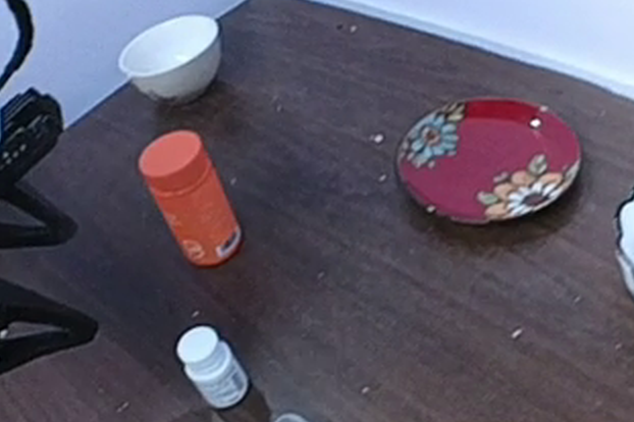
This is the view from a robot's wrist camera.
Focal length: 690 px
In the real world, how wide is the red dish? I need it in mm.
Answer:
156 mm
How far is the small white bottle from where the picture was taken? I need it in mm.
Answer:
444 mm
